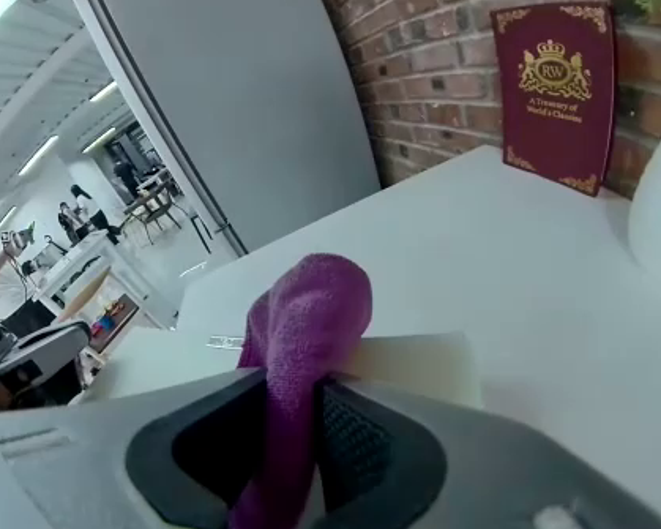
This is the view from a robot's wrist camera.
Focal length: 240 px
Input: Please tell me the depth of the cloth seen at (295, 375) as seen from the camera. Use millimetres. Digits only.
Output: 92
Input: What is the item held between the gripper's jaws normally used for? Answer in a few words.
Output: Wiping or drying things
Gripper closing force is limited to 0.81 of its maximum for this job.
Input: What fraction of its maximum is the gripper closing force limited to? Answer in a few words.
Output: 0.81 of maximum
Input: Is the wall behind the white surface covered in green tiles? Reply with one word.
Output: No
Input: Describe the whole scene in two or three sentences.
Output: A gripper holds a purple cloth over a white surface, with a dark red book with gold decoration standing against a brick wall. A large grey panel stands beside the wall. To the left, a bright room with ceiling lights, tables, chairs and a few people can be seen in the background.
